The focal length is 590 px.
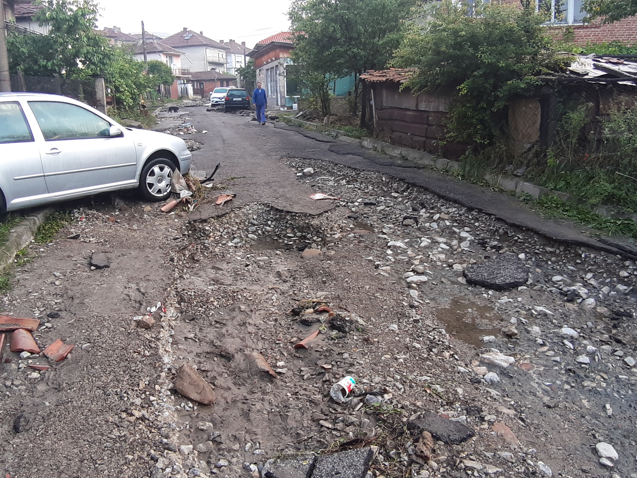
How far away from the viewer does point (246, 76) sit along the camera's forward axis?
50.0 metres

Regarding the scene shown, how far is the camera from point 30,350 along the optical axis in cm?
399

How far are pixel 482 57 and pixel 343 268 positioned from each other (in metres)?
4.81

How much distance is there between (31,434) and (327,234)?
4.41 m

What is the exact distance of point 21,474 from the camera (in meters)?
2.87

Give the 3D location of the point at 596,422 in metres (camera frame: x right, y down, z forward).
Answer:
(1.65, 1.09, 3.57)

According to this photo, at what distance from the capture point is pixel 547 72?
8868 mm

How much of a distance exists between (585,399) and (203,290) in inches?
125

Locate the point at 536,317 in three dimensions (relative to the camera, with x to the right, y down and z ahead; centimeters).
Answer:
(182, 65, 499)

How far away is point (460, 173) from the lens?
9.88m

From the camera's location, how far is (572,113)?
27.3ft

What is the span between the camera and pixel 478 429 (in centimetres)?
338

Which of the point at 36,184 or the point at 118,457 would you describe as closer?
the point at 118,457

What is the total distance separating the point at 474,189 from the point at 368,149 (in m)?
5.17

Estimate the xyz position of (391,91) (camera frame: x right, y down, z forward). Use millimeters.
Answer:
(1671, -3401, 13733)

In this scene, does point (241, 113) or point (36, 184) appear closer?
point (36, 184)

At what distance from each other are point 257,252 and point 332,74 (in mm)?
13233

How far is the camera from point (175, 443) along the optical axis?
3165 millimetres

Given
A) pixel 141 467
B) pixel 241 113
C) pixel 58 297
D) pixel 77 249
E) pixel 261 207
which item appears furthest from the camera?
pixel 241 113

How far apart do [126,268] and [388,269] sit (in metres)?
2.58

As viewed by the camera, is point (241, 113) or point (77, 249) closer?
point (77, 249)

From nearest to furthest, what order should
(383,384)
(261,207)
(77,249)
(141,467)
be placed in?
1. (141,467)
2. (383,384)
3. (77,249)
4. (261,207)

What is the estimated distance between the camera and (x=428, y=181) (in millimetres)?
9335
